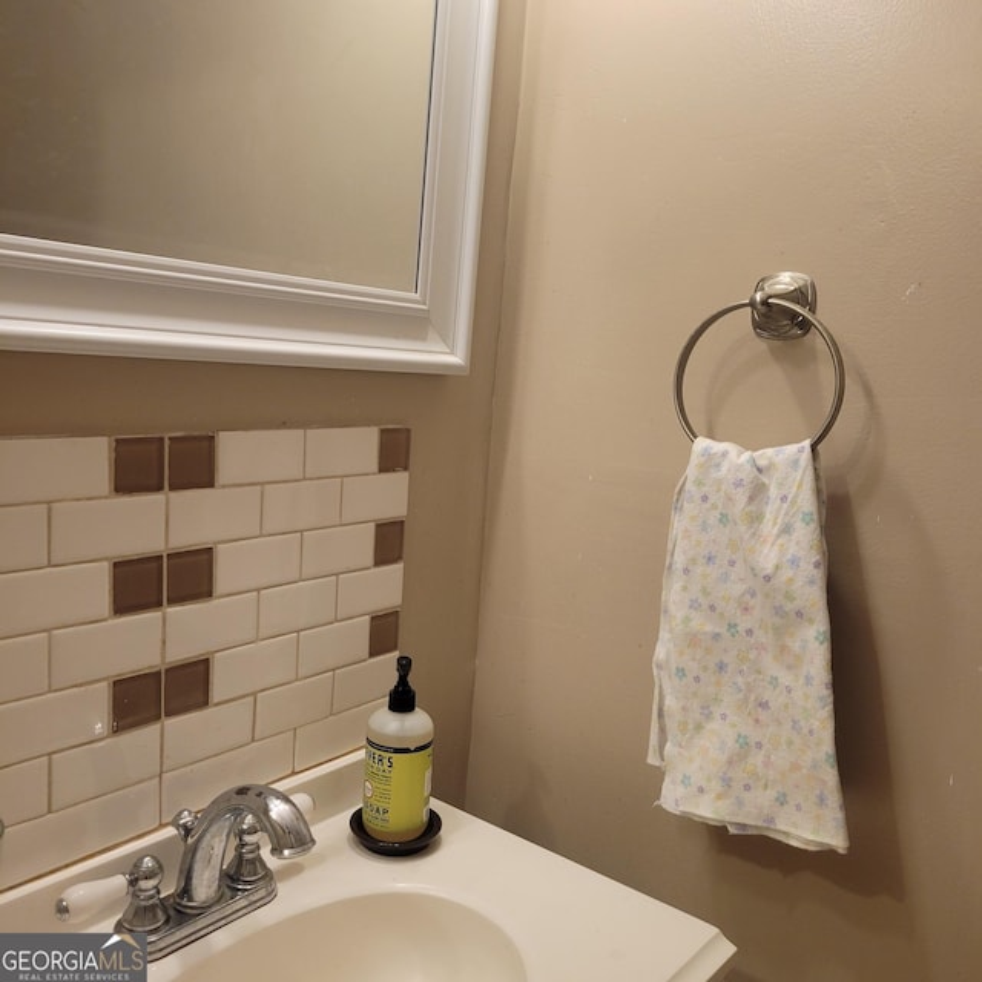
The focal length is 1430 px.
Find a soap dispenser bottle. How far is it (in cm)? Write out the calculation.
Location: (398, 764)
Edge pixels: (393, 841), (404, 655)
Size in pixels = √((404 − 393)² + (841 − 655)²) = 186 px
Actual size ≈ 18.2 cm
Depth = focal length × actual size / size in pixels = 1430 × 18.2 / 186 = 139.9 cm
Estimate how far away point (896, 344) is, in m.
1.326
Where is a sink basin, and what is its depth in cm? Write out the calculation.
Location: (373, 945)
Edge pixels: (180, 976), (508, 936)
Size in pixels = √((508 − 180)² + (976 − 936)²) = 330 px
Actual size ≈ 31.2 cm
Depth = focal length × actual size / size in pixels = 1430 × 31.2 / 330 = 135.2 cm
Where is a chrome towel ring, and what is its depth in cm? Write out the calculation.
Location: (772, 324)
Edge pixels: (675, 381), (815, 316)
Size in pixels = √((815 − 675)² + (381 − 316)²) = 154 px
Actual size ≈ 14.7 cm
Depth = focal length × actual size / size in pixels = 1430 × 14.7 / 154 = 136.5 cm
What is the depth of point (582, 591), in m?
1.547
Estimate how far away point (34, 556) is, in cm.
119.0
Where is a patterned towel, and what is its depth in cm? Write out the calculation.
Location: (749, 649)
Edge pixels: (737, 447), (758, 833)
Size in pixels = √((758 − 737)² + (833 − 447)²) = 387 px
Actual size ≈ 36.7 cm
Depth = focal length × actual size / size in pixels = 1430 × 36.7 / 387 = 135.6 cm
